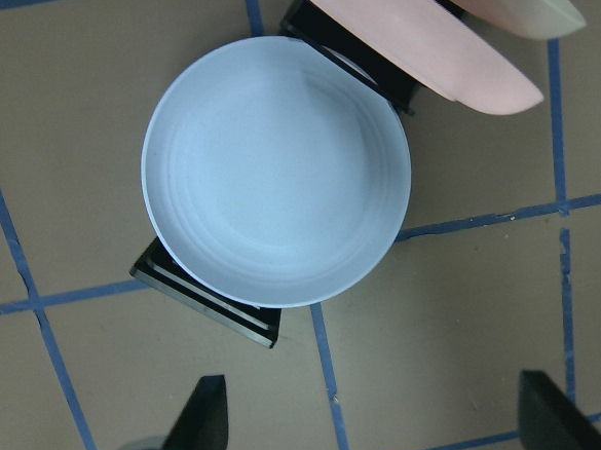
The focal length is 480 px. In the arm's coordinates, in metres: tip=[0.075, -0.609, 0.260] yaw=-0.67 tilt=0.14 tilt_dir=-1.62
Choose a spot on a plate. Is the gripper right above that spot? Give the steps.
Plate: pixel (277, 163)
Where the gripper would land: (324, 218)
Gap right in the picture ≈ -0.037 m
Gap up in the picture ≈ 0.046 m
Picture right, in the arm's axes = (cos(yaw), sin(yaw)) = (cos(-0.67), sin(-0.67)) = (0.784, -0.621)
Picture up, in the arm's axes = (-sin(yaw), cos(yaw)) = (0.621, 0.784)
Move = gap right × picture right + gap up × picture up = -0.037 × (0.784, -0.621) + 0.046 × (0.621, 0.784) = (0.000, 0.059) m
Target = tip + move = (0.075, -0.609) + (0.000, 0.059) = (0.075, -0.550) m
Distance to move = √(0.000² + 0.059²) = 0.059 m
Lined up (within 0.02 m)? 0.059 ≥ 0.02, so no
